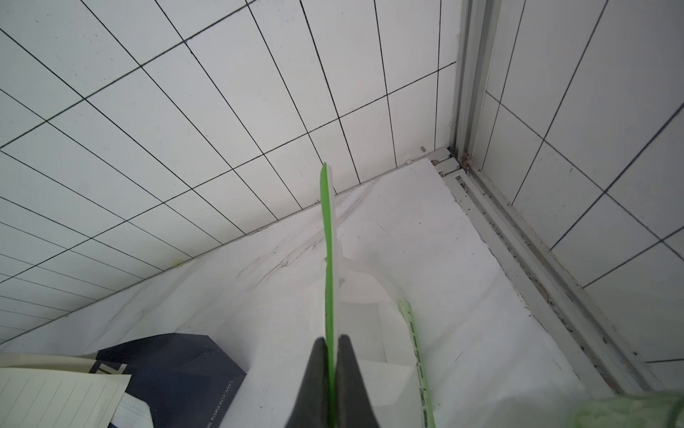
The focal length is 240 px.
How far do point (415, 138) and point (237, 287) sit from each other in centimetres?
40.7

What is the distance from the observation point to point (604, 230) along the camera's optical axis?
0.24m

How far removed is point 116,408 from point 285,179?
32.4cm

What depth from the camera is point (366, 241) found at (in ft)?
1.31

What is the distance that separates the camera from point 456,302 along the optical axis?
313 millimetres

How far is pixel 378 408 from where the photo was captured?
193mm

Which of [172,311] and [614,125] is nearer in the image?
[614,125]

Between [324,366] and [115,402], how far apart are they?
27.5 cm

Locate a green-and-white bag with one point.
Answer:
(330,237)

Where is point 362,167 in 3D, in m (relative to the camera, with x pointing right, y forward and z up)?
(0.055, 0.441, 0.079)

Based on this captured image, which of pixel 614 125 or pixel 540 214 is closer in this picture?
pixel 614 125

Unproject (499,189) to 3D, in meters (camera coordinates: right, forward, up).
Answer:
(0.277, 0.395, 0.037)

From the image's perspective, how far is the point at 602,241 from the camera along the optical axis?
25.2cm

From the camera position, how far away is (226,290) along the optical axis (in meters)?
0.44

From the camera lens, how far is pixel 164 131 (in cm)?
31.6

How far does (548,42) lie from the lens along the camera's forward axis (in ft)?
0.75

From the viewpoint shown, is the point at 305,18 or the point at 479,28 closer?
the point at 305,18

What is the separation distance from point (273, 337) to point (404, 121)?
38.2 cm
